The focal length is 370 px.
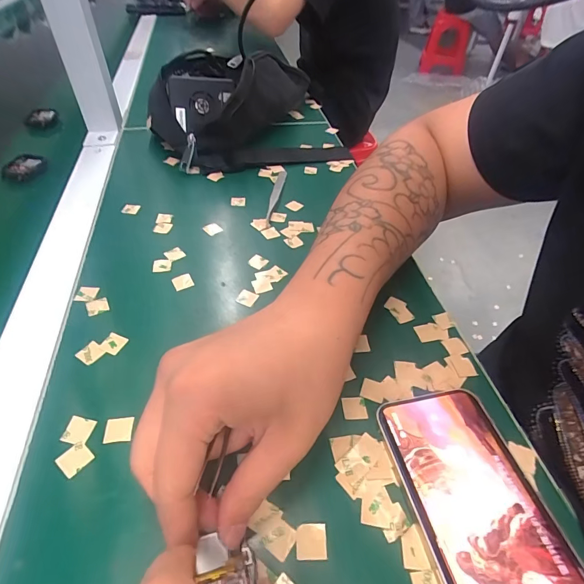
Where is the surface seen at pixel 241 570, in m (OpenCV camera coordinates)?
(-0.023, 0.130, 0.171)

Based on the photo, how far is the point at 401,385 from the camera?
25.2cm

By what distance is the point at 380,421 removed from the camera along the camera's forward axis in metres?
0.228

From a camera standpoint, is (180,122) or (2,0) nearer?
(180,122)

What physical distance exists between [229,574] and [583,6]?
283.6 cm

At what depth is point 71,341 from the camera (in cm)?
26.5

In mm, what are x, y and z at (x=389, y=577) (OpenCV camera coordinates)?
(47, 139, 178)

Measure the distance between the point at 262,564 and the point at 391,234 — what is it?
0.208 meters

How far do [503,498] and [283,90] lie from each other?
1.827 feet

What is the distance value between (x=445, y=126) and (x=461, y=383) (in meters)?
0.222

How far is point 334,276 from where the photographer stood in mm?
210

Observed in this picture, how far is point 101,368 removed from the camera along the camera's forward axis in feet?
0.823

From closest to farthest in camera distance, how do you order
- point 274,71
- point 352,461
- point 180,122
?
point 352,461
point 180,122
point 274,71

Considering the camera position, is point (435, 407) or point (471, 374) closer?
point (435, 407)

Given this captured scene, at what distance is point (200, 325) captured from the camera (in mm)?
284

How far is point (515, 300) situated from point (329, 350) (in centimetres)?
151.2

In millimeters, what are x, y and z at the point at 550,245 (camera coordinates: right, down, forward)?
(187, -33, 266)

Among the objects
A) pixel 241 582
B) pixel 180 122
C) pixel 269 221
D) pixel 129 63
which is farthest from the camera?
pixel 129 63

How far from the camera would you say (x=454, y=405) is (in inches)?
9.32

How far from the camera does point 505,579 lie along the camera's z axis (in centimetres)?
17.3

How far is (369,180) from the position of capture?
0.285m

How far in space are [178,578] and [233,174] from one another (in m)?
0.401
